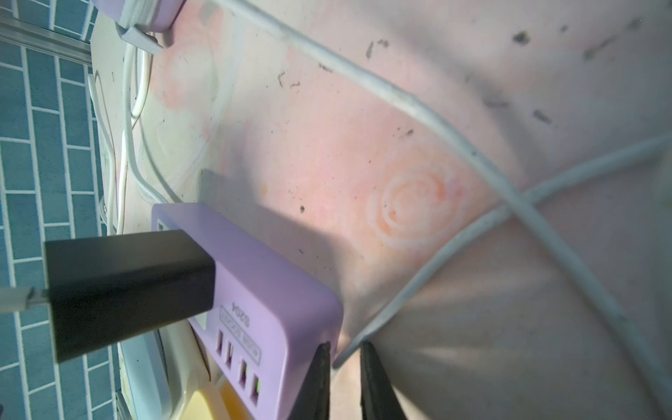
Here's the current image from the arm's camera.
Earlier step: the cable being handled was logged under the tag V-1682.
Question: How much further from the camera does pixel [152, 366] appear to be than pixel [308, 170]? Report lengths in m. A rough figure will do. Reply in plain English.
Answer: The offset in depth of pixel [152, 366] relative to pixel [308, 170] is 0.08 metres.

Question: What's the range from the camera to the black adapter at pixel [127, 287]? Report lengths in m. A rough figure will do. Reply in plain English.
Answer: The camera is separated from the black adapter at pixel [127, 287] by 0.08 metres.

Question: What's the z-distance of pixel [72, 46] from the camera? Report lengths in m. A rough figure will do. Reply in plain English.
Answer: From the lens, pixel [72, 46] is about 0.48 metres away.

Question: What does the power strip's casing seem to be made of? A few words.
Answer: Hard plastic

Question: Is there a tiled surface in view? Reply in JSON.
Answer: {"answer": "yes"}

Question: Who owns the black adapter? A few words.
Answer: Can't tell from the photo

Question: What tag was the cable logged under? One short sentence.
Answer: The cable was logged under the tag V-1682.

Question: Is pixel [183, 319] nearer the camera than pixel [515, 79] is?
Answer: No

